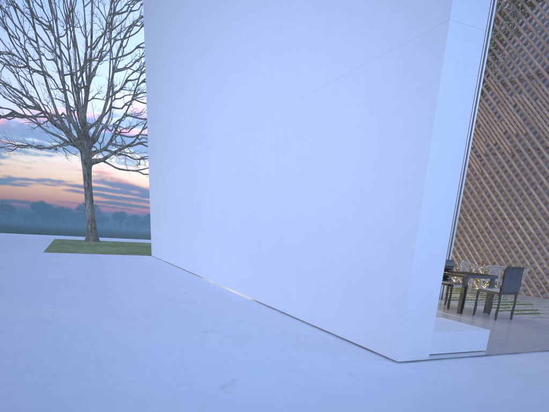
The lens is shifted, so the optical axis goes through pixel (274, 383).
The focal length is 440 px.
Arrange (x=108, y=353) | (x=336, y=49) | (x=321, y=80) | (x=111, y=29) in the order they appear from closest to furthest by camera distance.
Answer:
(x=108, y=353) → (x=336, y=49) → (x=321, y=80) → (x=111, y=29)

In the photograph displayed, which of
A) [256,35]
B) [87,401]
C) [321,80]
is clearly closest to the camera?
[87,401]

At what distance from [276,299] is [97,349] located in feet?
5.35

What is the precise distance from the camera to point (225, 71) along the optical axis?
4032 millimetres

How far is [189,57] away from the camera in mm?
5084

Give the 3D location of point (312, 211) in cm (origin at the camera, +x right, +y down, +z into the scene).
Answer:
(24, -109, 279)

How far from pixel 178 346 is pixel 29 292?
2134mm

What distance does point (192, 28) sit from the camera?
16.0ft

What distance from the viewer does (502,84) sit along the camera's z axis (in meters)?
5.54

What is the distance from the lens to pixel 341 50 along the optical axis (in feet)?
7.78

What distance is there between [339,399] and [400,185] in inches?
43.4

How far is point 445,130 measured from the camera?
185 cm

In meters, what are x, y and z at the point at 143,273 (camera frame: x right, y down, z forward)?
(-1.64, -1.38, 5.51)

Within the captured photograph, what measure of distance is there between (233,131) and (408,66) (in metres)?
2.42

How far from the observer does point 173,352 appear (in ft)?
6.99

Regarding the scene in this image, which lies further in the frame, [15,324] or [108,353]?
[15,324]

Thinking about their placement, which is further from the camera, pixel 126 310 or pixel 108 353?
pixel 126 310

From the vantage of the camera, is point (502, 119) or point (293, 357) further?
point (502, 119)

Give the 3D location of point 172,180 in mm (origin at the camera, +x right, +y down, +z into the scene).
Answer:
(-1475, -2945, 6406)

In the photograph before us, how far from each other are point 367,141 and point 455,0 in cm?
63

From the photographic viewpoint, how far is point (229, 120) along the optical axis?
4.05 metres

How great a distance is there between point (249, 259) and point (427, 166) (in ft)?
7.18

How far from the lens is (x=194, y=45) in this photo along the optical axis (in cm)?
485
